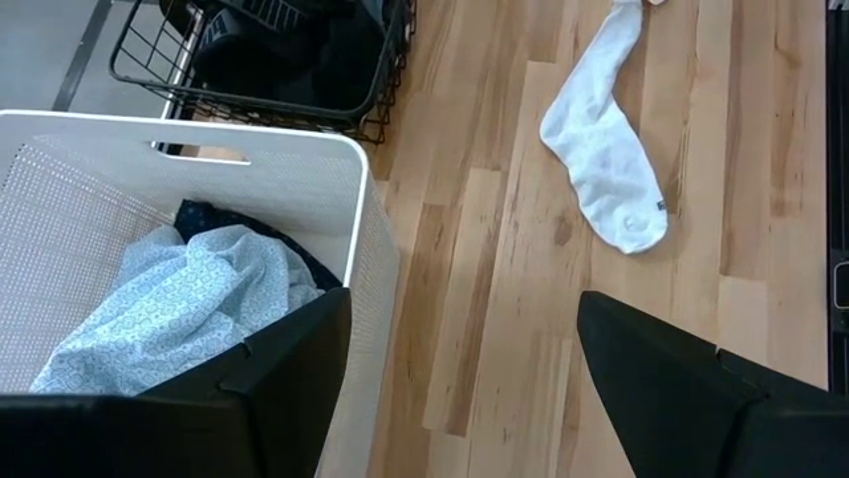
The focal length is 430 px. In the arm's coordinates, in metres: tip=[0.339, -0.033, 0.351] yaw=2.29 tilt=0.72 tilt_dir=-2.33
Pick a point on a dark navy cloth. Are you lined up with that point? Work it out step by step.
Dark navy cloth: pixel (202, 218)
Spot straight below the gripper: (467, 384)
Error right in the image ≈ -0.245 m
Error up in the image ≈ 0.147 m
Image right, in the arm's axes = (cos(yaw), sin(yaw)) = (cos(2.29), sin(2.29)) = (-0.659, 0.752)
Image up, in the arm's axes = (-sin(yaw), cos(yaw)) = (-0.752, -0.659)
Move = error right * image right + error up * image up = -0.245 * (-0.659, 0.752) + 0.147 * (-0.752, -0.659) = (0.051, -0.281) m
New position = tip + move = (0.339, -0.033) + (0.051, -0.281) = (0.390, -0.314) m
Length of the move = sqrt(0.051^2 + (-0.281)^2) = 0.286 m
Lined up (within 0.02 m)? 0.286 >= 0.02, so no
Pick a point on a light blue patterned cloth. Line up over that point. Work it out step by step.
Light blue patterned cloth: pixel (204, 290)
Spot straight below the gripper: (467, 384)
Error right in the image ≈ -0.180 m
Error up in the image ≈ 0.055 m
Image right, in the arm's axes = (cos(yaw), sin(yaw)) = (cos(2.29), sin(2.29)) = (-0.659, 0.752)
Image up, in the arm's axes = (-sin(yaw), cos(yaw)) = (-0.752, -0.659)
Move = error right * image right + error up * image up = -0.180 * (-0.659, 0.752) + 0.055 * (-0.752, -0.659) = (0.077, -0.172) m
New position = tip + move = (0.339, -0.033) + (0.077, -0.172) = (0.416, -0.205) m
Length of the move = sqrt(0.077^2 + (-0.172)^2) = 0.188 m
Lined up already (within 0.02 m)? 0.188 >= 0.02, so no
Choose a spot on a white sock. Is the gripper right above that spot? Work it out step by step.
White sock: pixel (588, 134)
Spot straight below the gripper: (467, 384)
Error right in the image ≈ 0.142 m
Error up in the image ≈ 0.256 m
Image right, in the arm's axes = (cos(yaw), sin(yaw)) = (cos(2.29), sin(2.29)) = (-0.659, 0.752)
Image up, in the arm's axes = (-sin(yaw), cos(yaw)) = (-0.752, -0.659)
Move = error right * image right + error up * image up = 0.142 * (-0.659, 0.752) + 0.256 * (-0.752, -0.659) = (-0.286, -0.062) m
New position = tip + move = (0.339, -0.033) + (-0.286, -0.062) = (0.053, -0.095) m
Length of the move = sqrt((-0.286)^2 + (-0.062)^2) = 0.293 m
Lined up (within 0.02 m)? 0.293 >= 0.02, so no
